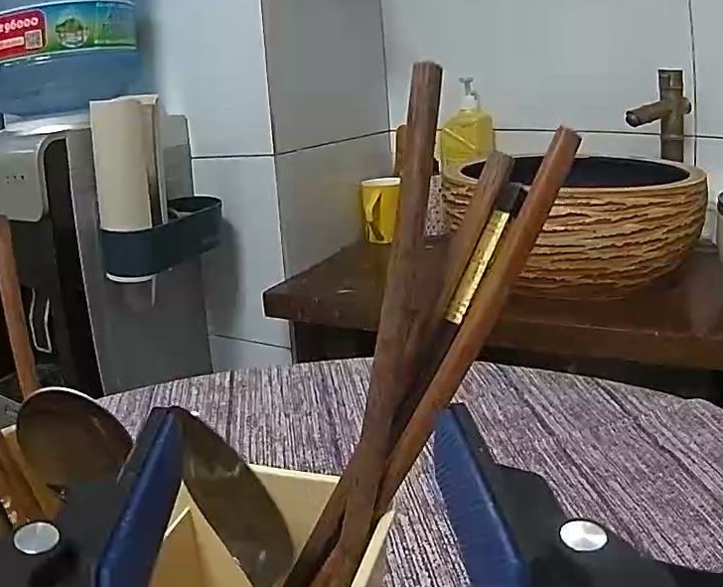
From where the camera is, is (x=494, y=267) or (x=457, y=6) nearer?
(x=494, y=267)

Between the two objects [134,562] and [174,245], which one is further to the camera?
[174,245]

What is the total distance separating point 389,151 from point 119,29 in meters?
0.58

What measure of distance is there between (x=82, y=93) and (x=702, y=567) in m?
0.89

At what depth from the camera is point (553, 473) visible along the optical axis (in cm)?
41.0

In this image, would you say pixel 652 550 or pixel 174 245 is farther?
pixel 174 245

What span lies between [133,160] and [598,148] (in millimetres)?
779

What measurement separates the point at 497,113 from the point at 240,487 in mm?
1032

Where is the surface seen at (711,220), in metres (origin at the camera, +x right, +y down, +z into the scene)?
(0.574, -0.110, 0.875)

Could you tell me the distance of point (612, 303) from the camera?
0.70 meters

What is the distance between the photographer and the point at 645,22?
906 mm

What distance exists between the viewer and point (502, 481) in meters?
0.10

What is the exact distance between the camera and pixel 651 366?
0.64m

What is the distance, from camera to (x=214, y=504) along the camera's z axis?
16.2 centimetres

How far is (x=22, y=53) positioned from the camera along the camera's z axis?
691 millimetres

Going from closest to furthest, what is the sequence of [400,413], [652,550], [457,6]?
[400,413] → [652,550] → [457,6]

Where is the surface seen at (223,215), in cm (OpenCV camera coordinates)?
(-21.1, -12.1, 92.0)

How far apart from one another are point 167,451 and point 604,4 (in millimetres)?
1084

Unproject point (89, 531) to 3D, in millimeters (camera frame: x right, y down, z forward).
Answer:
(-40, 37, 81)

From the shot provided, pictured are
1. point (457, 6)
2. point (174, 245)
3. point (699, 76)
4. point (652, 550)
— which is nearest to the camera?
point (652, 550)

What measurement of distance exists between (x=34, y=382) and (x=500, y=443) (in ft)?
1.14

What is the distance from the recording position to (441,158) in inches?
42.27

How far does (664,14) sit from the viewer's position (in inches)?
34.81
